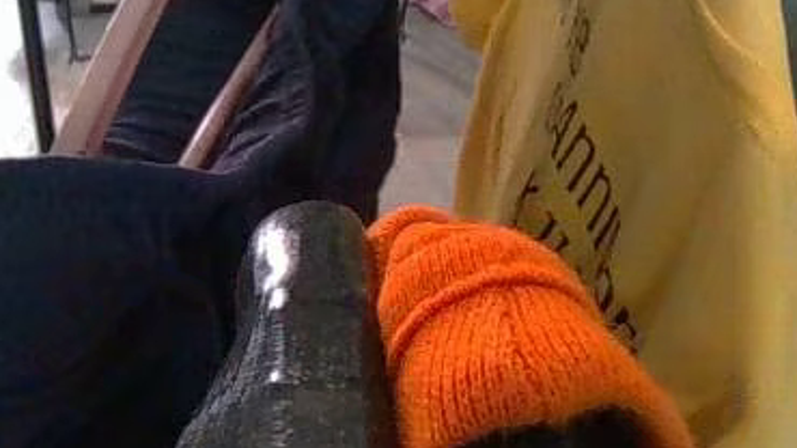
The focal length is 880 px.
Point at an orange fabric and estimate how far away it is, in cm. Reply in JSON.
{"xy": [498, 343], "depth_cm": 6.2}
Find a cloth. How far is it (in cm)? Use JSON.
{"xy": [78, 278], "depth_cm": 15.2}
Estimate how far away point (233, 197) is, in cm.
16.7
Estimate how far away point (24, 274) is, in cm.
14.8
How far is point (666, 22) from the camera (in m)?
0.274
